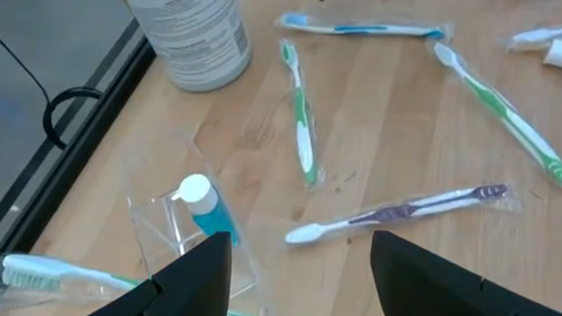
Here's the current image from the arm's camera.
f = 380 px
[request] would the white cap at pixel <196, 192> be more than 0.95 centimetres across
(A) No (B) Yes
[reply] B
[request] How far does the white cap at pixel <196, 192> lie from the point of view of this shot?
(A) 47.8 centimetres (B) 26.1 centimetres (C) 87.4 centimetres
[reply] B
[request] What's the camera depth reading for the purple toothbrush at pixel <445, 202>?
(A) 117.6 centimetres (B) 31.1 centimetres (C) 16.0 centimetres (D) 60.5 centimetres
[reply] B
